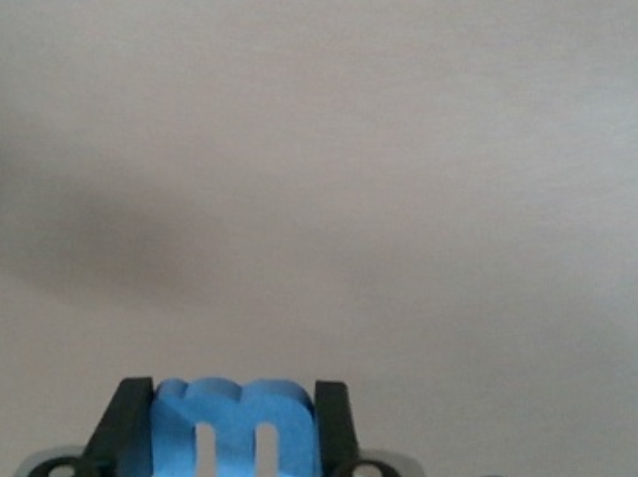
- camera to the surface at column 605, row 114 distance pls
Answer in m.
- It's roughly 0.230 meters from the lens.
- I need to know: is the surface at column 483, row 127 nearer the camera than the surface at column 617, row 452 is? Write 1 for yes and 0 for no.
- 1
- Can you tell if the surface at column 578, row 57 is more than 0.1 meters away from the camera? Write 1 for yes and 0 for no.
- 1
